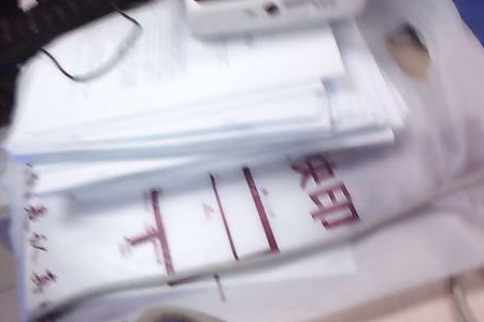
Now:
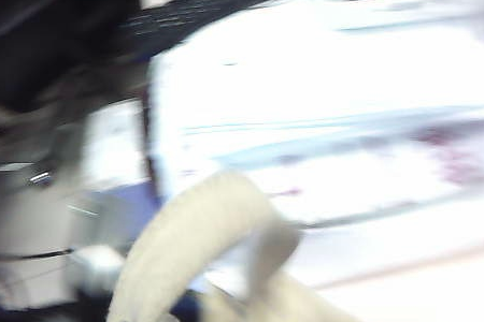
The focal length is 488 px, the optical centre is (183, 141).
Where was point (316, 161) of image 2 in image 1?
[179, 197]
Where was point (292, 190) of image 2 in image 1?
[147, 234]
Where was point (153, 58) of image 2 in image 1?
[17, 70]
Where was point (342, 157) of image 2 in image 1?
[208, 192]
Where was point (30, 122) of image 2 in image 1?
out of view
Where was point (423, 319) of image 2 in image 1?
out of view
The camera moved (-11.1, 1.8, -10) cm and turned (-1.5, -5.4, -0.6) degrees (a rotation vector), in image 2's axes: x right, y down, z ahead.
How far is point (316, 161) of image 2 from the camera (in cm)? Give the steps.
Same point in image 1: (179, 197)
Lens distortion: small
Corrected for the turn = (179, 197) rotated by (1.5, 5.4, 0.6) degrees = (225, 184)
Disparity in x = 225 - 316 = -91 px
Pixels from centre = 225 - 183 = 42 px
Depth = (focal length × move right - pixels from centre × move ahead) / disparity = (488 × (-11.1) - 42 × (-10)) / (-91) = (-5416.8 - (-420)) / (-91) = -4996.8 / (-91) = 54.9 cm
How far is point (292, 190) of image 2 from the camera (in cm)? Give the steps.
Same point in image 1: (147, 234)
Lens distortion: small
Corrected for the turn = (147, 234) rotated by (1.5, 5.4, 0.6) degrees = (192, 220)
Disparity in x = 192 - 292 = -100 px
Pixels from centre = 192 - 183 = 9 px
Depth = (focal length × move right - pixels from centre × move ahead) / disparity = (488 × (-11.1) - 9 × (-10)) / (-100) = (-5416.8 - (-90)) / (-100) = -5326.8 / (-100) = 53.3 cm
